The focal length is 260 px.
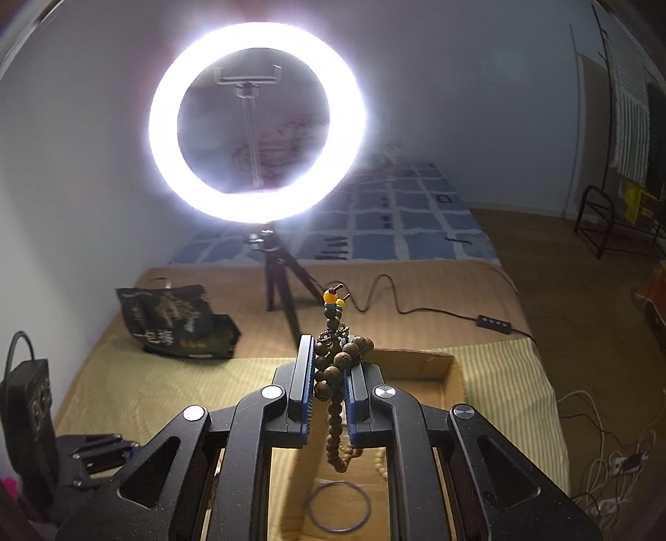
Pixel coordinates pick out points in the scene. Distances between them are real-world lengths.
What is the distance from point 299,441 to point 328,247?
0.610 m

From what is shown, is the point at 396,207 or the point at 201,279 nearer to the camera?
the point at 201,279

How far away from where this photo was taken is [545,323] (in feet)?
2.301

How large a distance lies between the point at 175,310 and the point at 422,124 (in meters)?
1.490

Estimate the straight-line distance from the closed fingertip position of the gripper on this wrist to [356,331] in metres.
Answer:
0.303

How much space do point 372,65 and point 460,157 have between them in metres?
0.747

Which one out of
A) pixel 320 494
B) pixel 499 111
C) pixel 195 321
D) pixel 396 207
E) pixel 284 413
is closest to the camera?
pixel 284 413

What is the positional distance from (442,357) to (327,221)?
0.595 meters

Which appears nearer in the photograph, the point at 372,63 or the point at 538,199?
the point at 372,63

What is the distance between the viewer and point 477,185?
136.5 centimetres

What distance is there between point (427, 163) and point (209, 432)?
1.491 metres

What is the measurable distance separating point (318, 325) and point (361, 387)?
1.210 ft

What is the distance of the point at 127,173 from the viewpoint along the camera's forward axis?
536 millimetres

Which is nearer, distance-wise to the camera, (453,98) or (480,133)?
(453,98)

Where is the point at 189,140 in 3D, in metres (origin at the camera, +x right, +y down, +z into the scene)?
(-0.166, -0.164, 0.244)

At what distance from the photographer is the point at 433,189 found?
0.941 meters

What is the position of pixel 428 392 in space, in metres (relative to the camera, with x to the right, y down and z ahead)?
(0.136, 0.157, 0.303)

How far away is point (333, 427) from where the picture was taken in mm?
106

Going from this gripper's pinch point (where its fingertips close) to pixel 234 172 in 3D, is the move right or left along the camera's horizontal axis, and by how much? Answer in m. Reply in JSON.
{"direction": "left", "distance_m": 0.115}

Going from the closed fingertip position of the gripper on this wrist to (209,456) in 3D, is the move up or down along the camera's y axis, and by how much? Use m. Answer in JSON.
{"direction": "down", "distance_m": 0.019}

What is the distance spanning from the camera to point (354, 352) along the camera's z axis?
102mm

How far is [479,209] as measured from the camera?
1.442 m

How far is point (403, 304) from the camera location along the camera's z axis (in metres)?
0.454

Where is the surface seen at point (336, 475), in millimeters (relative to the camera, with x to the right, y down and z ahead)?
(11, 233, 235)

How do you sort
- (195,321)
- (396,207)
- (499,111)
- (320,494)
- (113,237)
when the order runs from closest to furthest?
(320,494) → (195,321) → (113,237) → (396,207) → (499,111)

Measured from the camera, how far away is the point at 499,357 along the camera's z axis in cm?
31.9

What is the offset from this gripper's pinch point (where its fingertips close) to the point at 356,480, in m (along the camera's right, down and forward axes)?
(0.032, 0.200, 0.097)
